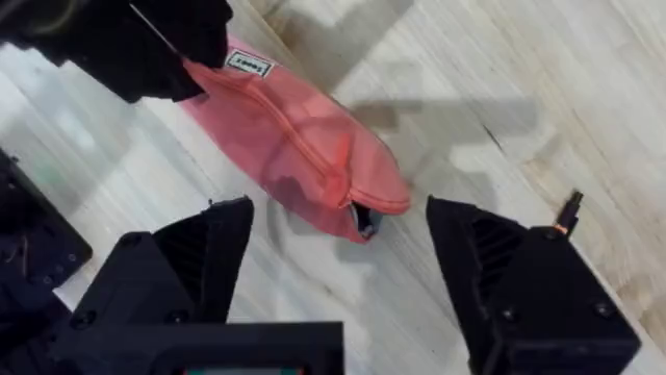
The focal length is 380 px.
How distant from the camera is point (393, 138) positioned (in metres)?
0.346

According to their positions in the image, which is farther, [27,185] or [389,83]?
[27,185]

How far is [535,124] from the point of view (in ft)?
1.089

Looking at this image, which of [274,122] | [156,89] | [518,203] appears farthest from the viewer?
[518,203]

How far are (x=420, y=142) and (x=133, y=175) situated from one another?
0.281m

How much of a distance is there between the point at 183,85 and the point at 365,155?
0.448 feet

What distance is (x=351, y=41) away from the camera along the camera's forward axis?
336 millimetres

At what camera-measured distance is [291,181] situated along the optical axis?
293 millimetres

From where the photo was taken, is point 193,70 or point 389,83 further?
point 389,83

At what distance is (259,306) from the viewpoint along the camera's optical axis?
15.27 inches

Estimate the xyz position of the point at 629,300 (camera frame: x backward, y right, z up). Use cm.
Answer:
(-34.9, 26.7, -10.9)

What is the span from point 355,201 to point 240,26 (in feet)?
0.642

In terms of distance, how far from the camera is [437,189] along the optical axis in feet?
1.147

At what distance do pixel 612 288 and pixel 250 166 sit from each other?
34.5cm

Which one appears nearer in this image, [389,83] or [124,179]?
[389,83]

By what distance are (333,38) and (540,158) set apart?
0.695ft

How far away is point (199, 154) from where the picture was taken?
367mm

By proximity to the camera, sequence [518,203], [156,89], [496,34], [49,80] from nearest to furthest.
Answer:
[156,89], [496,34], [518,203], [49,80]

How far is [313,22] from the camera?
336mm

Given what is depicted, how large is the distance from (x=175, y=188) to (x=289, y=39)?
18.1 centimetres

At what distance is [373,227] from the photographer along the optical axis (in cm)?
31.2

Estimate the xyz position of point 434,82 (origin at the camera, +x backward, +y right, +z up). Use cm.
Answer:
(-33.4, 8.5, 8.7)

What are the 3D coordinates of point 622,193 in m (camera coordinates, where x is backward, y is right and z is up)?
(-0.334, 0.251, -0.010)
